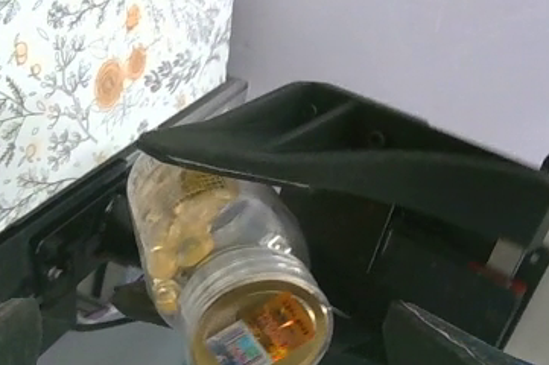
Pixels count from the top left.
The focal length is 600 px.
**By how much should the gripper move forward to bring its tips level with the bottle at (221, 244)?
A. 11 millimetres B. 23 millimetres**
B

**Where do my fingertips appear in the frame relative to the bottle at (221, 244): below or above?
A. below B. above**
A

